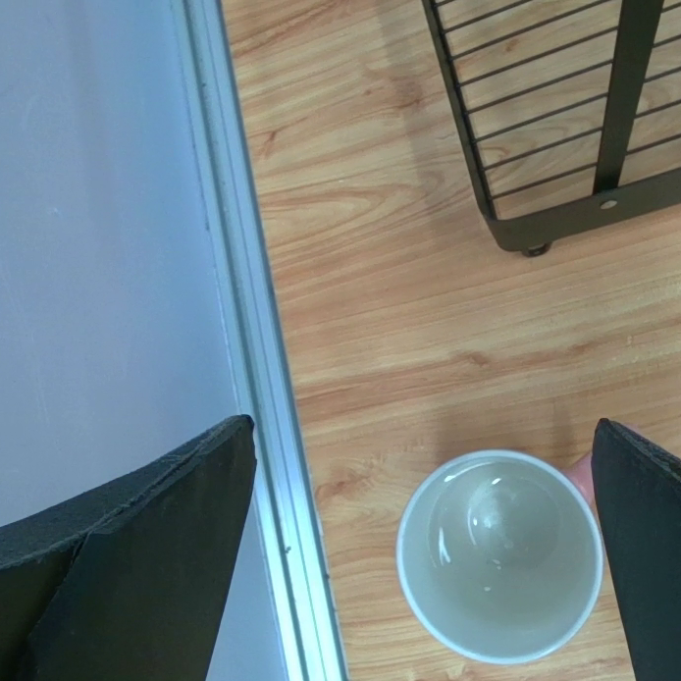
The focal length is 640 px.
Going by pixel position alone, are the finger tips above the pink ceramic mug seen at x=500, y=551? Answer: yes
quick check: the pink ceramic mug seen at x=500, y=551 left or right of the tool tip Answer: right
